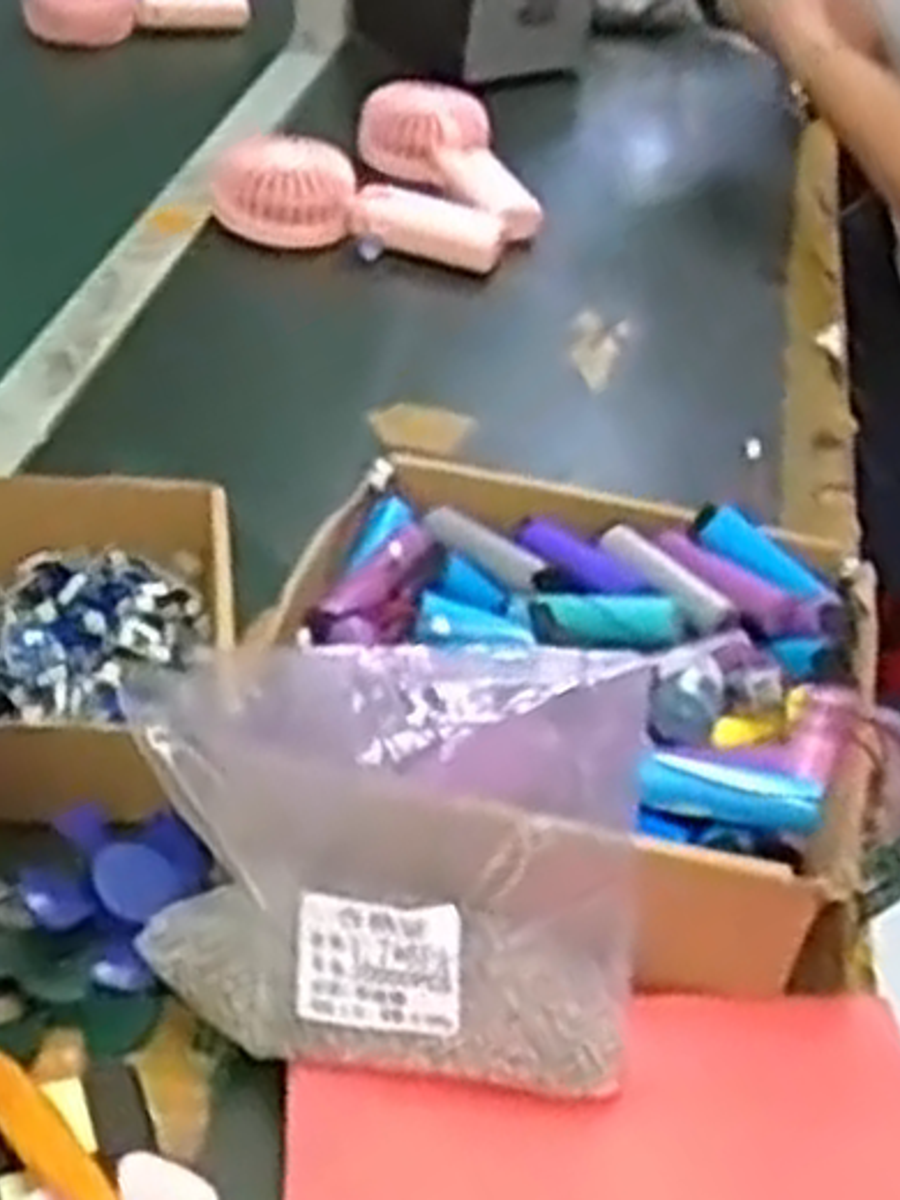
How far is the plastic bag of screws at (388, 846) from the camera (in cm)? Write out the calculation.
Edges: (140, 935), (636, 931)
Physical span ≈ 15.7 cm
Apparent span = √((636 - 140)² + (935 - 931)²) = 496 px
Focal length ≈ 1710 px
Depth = focal length × physical span / apparent span = 1710 × 15.7 / 496 = 54.1 cm
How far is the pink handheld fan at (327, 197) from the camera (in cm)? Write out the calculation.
Edges: (209, 185), (502, 222)
Physical span ≈ 18.5 cm
Apparent span = √((502 - 209)² + (222 - 185)²) = 295 px
Depth = focal length × physical span / apparent span = 1710 × 18.5 / 295 = 107.2 cm
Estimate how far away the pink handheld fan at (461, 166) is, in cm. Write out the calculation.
Edges: (359, 113), (543, 211)
Physical span ≈ 13.7 cm
Apparent span = √((543 - 359)² + (211 - 113)²) = 208 px
Depth = focal length × physical span / apparent span = 1710 × 13.7 / 208 = 112.6 cm
